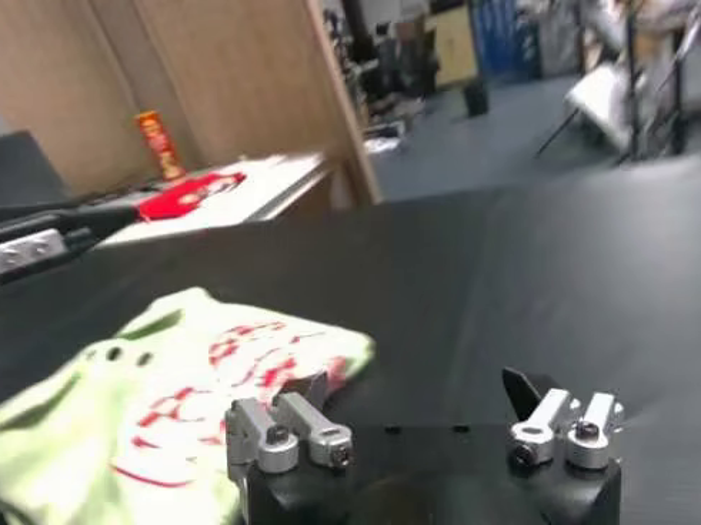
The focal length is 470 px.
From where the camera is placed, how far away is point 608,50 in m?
3.178

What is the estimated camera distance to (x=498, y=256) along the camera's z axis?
1.444ft

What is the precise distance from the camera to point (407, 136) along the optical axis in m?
4.921

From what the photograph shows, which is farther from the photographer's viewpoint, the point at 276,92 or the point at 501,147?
the point at 501,147

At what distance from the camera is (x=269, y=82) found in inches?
59.68

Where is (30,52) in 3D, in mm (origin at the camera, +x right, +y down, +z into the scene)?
(-1060, -701, 1671)

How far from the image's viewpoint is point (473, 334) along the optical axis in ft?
1.147

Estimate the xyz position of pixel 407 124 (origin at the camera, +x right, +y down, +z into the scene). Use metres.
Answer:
(0.666, -1.581, 5.387)

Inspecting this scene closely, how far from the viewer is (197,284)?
2.041 feet

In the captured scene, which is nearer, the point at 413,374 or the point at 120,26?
the point at 413,374

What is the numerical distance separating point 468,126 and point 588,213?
4337 millimetres

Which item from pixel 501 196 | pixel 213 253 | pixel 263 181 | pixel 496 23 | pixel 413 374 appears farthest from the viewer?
pixel 496 23

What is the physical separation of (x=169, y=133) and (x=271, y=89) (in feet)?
1.318

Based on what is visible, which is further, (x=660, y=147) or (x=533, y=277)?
(x=660, y=147)

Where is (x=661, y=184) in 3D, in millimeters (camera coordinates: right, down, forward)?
(323, -81, 459)

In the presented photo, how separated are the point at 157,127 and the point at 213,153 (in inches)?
8.15

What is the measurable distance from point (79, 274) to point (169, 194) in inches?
14.56

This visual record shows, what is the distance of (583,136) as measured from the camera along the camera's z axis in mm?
3221

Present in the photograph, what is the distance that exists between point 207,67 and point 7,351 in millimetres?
1149

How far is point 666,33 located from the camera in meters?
1.717

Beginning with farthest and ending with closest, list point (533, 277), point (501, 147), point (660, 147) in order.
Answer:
1. point (501, 147)
2. point (660, 147)
3. point (533, 277)

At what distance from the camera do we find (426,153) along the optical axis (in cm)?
411.3

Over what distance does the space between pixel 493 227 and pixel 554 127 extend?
11.818 feet
